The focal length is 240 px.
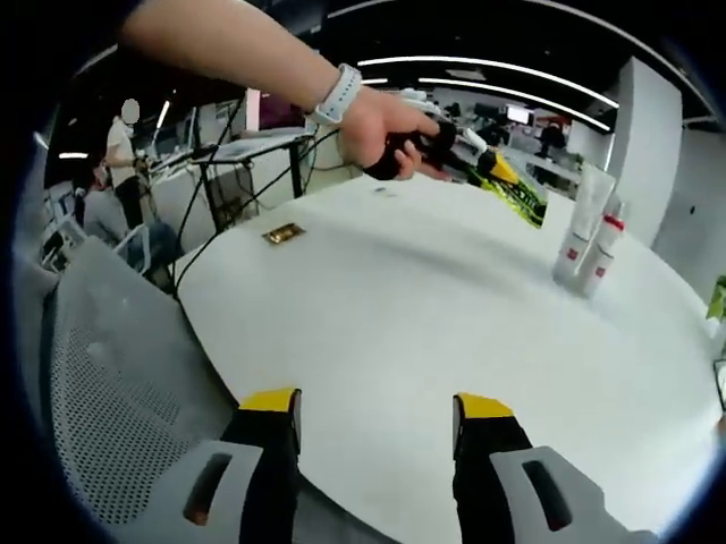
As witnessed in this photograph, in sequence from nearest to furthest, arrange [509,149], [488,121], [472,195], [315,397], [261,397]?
[261,397], [315,397], [472,195], [509,149], [488,121]

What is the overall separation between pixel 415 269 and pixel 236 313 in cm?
22.4

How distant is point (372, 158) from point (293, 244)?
0.628 ft

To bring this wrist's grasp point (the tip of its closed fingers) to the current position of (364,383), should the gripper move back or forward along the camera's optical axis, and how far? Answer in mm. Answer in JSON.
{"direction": "forward", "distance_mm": 56}

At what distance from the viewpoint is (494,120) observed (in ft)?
12.482

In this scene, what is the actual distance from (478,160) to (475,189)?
423mm

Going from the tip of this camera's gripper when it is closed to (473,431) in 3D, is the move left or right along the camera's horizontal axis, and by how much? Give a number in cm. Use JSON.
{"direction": "right", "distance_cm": 2.4}

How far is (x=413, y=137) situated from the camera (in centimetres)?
22.7

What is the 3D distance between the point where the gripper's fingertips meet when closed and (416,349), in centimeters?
8.6

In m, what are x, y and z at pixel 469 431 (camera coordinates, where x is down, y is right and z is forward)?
(0.054, 0.034, 0.072)

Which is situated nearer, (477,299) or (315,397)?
(315,397)

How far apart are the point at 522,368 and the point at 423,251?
0.208 m

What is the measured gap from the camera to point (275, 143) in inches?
19.53

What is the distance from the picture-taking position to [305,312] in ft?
0.789

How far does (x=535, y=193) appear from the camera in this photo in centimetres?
24.6

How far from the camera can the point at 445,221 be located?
0.415m

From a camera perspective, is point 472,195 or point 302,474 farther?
point 472,195

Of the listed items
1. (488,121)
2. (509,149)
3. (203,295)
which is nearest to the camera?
(203,295)

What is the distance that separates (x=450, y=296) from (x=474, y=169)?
0.152 metres

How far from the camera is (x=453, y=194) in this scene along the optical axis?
1.794 ft

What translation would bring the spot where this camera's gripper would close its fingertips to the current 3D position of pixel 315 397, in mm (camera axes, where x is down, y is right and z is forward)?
(35, -60, 43)

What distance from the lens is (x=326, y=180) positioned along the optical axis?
112.84 inches

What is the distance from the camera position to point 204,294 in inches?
10.00

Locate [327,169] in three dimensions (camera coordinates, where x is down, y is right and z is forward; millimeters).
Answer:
(-1750, -774, 3322)

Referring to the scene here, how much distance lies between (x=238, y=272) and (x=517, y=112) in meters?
5.327

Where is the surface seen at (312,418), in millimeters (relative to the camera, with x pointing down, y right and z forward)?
(103, -49, 156)

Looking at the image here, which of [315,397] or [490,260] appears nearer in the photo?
[315,397]
